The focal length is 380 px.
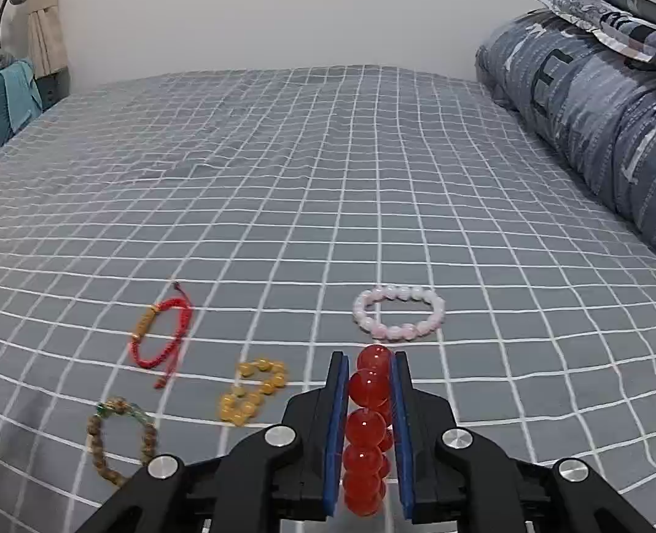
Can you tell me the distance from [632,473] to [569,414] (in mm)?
70

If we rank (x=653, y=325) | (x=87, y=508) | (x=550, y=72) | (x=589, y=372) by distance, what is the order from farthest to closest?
(x=550, y=72) → (x=653, y=325) → (x=589, y=372) → (x=87, y=508)

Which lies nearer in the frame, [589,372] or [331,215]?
[589,372]

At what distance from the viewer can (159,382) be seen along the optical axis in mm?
248

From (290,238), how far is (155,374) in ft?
0.697

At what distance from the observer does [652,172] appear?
362 millimetres

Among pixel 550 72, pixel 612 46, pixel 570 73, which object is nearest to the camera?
pixel 612 46

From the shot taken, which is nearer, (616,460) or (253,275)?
(616,460)

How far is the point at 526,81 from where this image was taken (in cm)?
67.9

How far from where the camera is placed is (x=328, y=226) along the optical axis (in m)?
0.435

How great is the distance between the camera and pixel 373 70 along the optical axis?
967 mm

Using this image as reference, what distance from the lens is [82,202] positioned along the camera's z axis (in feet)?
1.666

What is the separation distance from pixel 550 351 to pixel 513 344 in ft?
0.108

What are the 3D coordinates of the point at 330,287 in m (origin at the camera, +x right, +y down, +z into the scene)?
(0.002, 0.019, 0.340)

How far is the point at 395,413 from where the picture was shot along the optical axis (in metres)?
0.088

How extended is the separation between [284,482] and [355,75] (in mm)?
1048

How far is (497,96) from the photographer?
2.917ft

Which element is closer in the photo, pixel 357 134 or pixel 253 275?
pixel 253 275

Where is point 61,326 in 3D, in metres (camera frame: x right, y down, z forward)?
(-0.253, 0.054, 0.289)

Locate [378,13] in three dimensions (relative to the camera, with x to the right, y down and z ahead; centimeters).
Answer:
(12.3, -72.6, 90.6)

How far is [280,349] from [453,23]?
3.469ft

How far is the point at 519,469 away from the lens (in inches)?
2.51

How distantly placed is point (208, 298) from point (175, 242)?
0.116 meters
